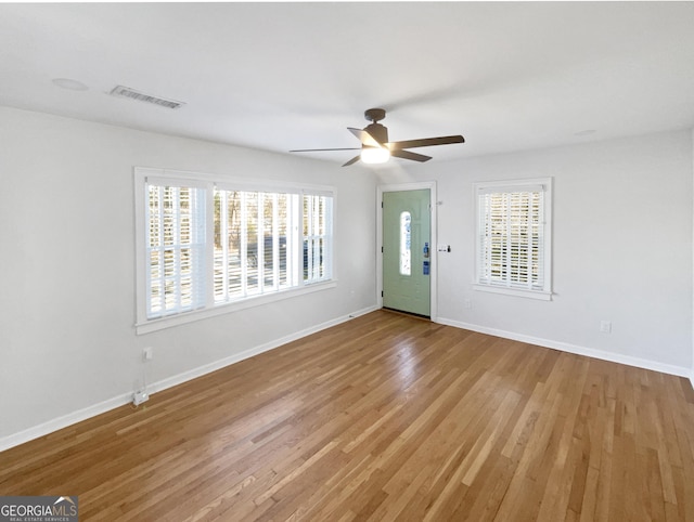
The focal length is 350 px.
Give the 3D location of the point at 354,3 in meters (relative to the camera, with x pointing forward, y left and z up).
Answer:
(1.38, -0.03, 1.03)

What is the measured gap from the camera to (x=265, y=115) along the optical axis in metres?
2.78

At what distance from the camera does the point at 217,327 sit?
3.80 meters

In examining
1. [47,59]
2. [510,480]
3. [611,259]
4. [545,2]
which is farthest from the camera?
[611,259]

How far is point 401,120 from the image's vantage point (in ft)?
9.78

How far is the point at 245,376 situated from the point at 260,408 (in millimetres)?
701

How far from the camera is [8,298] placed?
252cm

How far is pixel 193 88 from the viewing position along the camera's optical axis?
2221mm

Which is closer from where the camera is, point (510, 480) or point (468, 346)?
point (510, 480)

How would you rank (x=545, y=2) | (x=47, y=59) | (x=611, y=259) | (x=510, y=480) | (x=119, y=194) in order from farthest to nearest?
(x=611, y=259)
(x=119, y=194)
(x=510, y=480)
(x=47, y=59)
(x=545, y=2)

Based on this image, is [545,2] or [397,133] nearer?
[545,2]

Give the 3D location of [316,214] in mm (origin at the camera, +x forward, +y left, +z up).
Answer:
(4918, 439, 655)

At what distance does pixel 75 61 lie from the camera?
1826 mm

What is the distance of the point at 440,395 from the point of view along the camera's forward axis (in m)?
3.20

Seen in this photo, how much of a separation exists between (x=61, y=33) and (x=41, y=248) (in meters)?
1.77

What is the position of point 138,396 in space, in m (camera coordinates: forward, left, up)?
(3.11, 1.87, -1.22)

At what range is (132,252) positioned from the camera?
10.3 feet

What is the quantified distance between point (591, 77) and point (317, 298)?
3.84m

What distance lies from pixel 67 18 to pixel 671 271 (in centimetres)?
509

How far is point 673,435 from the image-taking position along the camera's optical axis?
2.59 metres

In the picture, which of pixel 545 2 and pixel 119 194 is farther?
pixel 119 194

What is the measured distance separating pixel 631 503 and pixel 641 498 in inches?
3.4

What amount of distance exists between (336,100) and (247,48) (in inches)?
33.0
